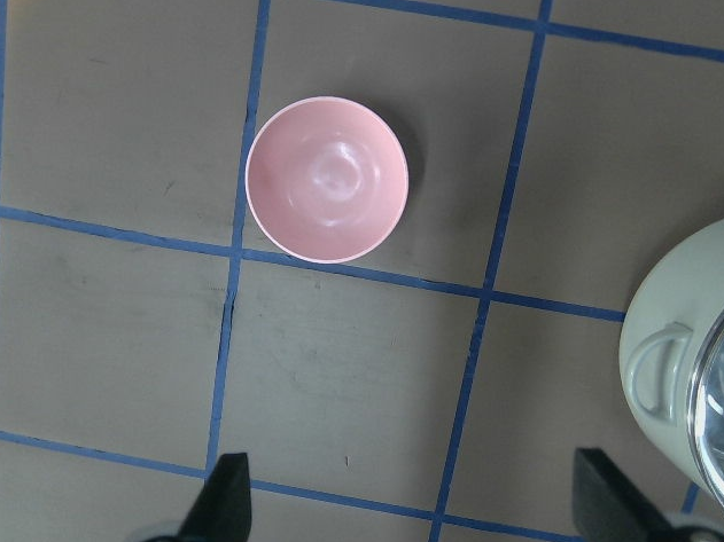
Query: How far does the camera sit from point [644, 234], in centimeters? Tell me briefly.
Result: It's roughly 47.3 cm from the lens.
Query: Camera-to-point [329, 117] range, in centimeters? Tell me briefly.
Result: 44.1 cm, roughly.
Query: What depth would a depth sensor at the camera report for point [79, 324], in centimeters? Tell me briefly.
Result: Roughly 52.8 cm from the viewpoint.
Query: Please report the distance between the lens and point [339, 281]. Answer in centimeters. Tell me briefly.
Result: I'd estimate 50.1 cm.
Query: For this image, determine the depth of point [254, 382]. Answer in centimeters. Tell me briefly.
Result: Maybe 52.6 cm.
